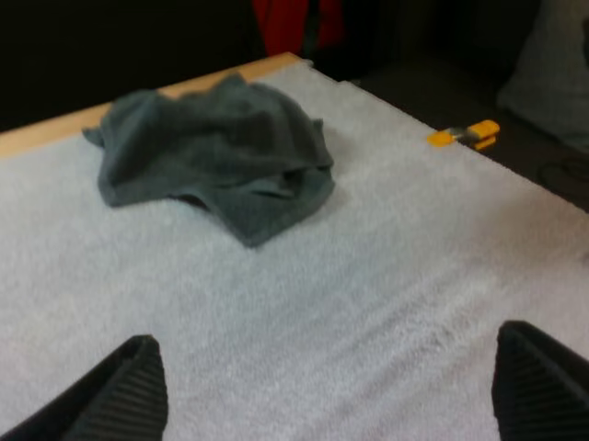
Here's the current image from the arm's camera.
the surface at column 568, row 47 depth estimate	125 cm
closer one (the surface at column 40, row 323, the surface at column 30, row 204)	The surface at column 40, row 323
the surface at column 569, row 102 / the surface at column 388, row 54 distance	48 cm
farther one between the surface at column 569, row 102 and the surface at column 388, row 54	The surface at column 388, row 54
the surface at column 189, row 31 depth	122 cm
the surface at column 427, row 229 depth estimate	64 cm
